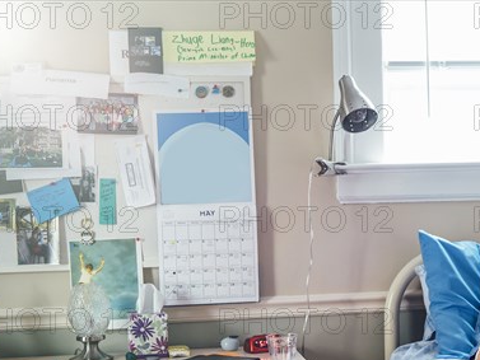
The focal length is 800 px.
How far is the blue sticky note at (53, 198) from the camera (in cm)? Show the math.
Edge pixels: (31, 209), (75, 192)
Real size ≈ 14.1 cm
Apparent size = sqrt((75 - 31)^2 + (209 - 192)^2) = 47 px
Distance from the camera = focal length * real size / apparent size = 800 * 14.1 / 47 = 240.0 cm
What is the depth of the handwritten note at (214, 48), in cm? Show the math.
Edge pixels: (162, 47), (255, 46)
Real size ≈ 28.5 cm
Apparent size = sqrt((255 - 162)^2 + (47 - 46)^2) = 93 px
Distance from the camera = focal length * real size / apparent size = 800 * 28.5 / 93 = 245.2 cm
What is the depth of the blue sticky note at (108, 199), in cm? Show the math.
Edge pixels: (107, 178), (107, 225)
Real size ≈ 14.4 cm
Apparent size = 225 - 178 = 47 px
Distance from the camera = focal length * real size / apparent size = 800 * 14.4 / 47 = 245.1 cm
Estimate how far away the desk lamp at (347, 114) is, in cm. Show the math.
Edge pixels: (349, 74), (319, 176)
Real size ≈ 30.7 cm
Apparent size = sqrt((349 - 319)^2 + (176 - 74)^2) = 106 px
Distance from the camera = focal length * real size / apparent size = 800 * 30.7 / 106 = 231.7 cm
